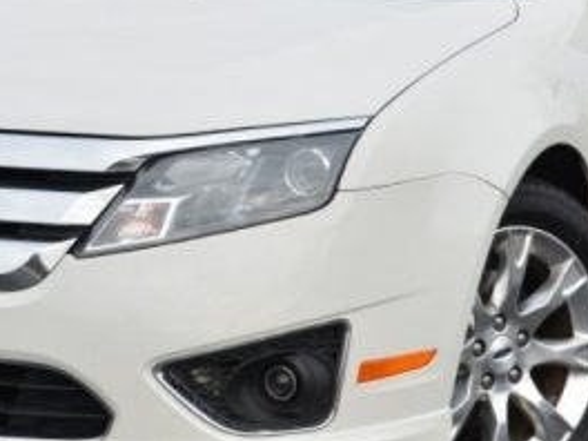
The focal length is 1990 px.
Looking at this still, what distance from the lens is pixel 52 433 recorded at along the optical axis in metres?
3.72

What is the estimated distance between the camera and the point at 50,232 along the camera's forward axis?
3.61 m

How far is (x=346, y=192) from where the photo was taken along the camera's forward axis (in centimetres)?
371

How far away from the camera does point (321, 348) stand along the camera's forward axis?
3.75m

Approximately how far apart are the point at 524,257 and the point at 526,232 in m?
0.05

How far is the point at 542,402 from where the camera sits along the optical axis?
14.5 ft

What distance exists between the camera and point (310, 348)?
3.74m

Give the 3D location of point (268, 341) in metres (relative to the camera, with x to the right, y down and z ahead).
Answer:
(-0.05, 0.22, 3.69)

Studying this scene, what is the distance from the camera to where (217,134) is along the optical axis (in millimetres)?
3682

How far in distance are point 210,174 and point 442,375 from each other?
642 millimetres

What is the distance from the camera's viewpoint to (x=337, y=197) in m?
3.70

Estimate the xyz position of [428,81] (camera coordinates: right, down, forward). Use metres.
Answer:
(0.27, -0.28, 3.95)

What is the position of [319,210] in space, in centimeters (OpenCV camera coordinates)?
(5, -2, 369)

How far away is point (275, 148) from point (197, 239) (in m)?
0.24

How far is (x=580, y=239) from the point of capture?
14.5ft

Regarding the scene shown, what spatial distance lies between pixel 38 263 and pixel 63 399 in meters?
0.28
